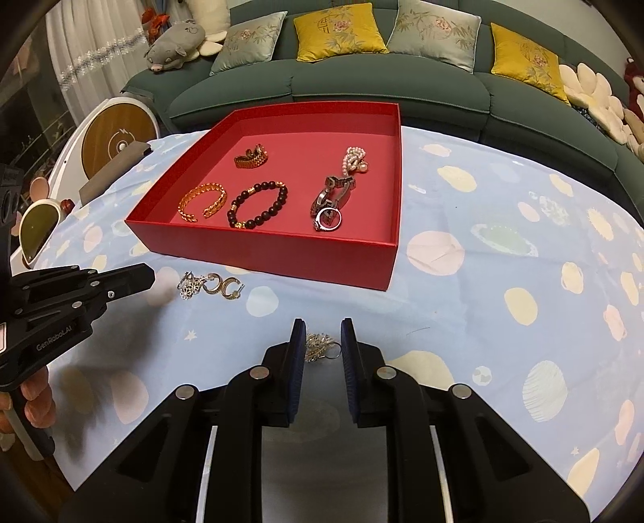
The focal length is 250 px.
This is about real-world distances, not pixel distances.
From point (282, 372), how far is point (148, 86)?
4.908 feet

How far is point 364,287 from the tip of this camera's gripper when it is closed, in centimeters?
5.1

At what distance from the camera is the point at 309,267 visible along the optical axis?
0.164m

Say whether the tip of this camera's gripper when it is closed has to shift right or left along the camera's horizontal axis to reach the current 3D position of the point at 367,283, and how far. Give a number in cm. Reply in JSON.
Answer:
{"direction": "right", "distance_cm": 2.9}

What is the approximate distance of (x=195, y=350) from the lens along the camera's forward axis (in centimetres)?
15.4

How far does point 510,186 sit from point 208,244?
0.318 m

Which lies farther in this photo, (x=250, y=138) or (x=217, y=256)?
(x=250, y=138)

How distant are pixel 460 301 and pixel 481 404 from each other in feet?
0.362

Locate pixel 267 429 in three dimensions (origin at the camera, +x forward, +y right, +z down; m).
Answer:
(0.120, -0.033, 0.100)

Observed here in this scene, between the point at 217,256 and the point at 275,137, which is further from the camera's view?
the point at 275,137

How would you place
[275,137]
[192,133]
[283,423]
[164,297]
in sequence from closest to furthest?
[283,423], [164,297], [275,137], [192,133]

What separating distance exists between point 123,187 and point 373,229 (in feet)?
1.440

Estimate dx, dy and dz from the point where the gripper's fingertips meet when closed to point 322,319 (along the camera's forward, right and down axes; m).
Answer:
(0.031, -0.001, 0.002)

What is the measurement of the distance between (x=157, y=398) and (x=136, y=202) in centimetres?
29.7

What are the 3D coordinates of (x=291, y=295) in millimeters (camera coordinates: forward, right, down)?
(173, -22, 24)

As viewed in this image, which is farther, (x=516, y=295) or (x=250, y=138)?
(x=250, y=138)

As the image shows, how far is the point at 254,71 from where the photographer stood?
2.691 ft

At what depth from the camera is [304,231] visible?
208mm

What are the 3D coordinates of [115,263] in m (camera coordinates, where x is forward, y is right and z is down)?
(0.221, -0.248, 0.002)

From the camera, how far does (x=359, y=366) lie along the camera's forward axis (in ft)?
0.279

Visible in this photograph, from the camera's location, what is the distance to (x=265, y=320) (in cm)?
16.5

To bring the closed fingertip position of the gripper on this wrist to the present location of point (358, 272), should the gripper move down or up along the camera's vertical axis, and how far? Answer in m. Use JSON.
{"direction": "up", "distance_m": 0.030}

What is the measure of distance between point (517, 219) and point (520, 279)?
7.5 cm

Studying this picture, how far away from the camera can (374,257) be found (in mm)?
137

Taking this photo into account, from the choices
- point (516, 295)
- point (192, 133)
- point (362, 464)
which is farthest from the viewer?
point (192, 133)

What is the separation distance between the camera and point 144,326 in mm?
169

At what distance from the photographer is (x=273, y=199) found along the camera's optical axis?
24.0 centimetres
